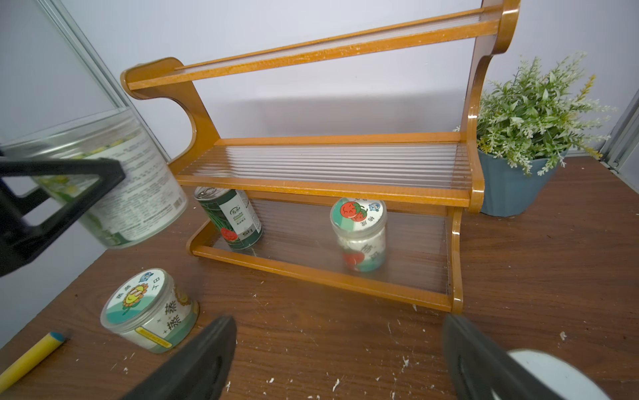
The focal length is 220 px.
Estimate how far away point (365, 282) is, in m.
0.338
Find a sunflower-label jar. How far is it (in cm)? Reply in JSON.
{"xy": [148, 312], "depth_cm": 29.6}
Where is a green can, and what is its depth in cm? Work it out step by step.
Location: (230, 222)
Edges: (214, 224), (248, 199)
Apparent size = sqrt((248 - 214)^2 + (224 - 199)^2) = 42 px
Real size ≈ 7.2 cm
Depth = focal length * real size / apparent size = 220 * 7.2 / 42 = 37.7 cm
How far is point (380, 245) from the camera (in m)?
0.332
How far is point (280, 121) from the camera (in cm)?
59.4
